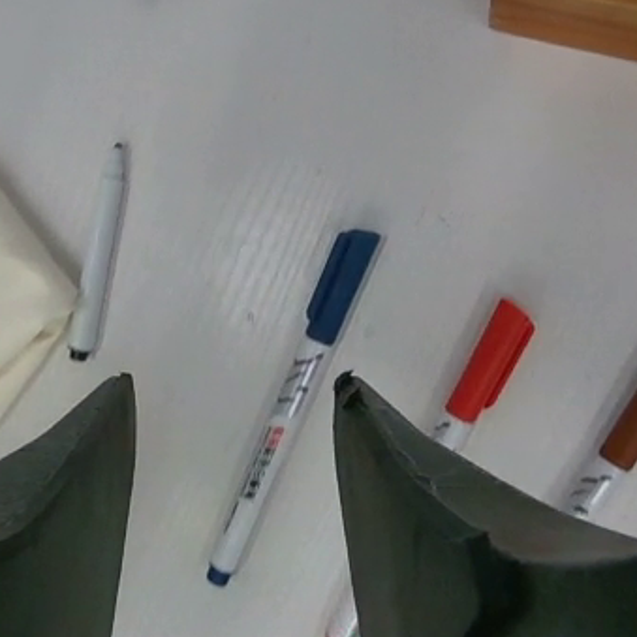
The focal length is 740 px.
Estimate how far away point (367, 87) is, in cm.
25.2
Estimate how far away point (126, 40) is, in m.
0.276
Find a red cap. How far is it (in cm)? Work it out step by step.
Position in the image: (508, 333)
Opposite edges: (463, 419), (520, 308)
Span in the image = sqrt((520 - 463)^2 + (419 - 308)^2) = 125 px
True span ≈ 4.0 cm
Depth = focal length * true span / span in the image = 740 * 4.0 / 125 = 23.7 cm
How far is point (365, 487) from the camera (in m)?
0.110
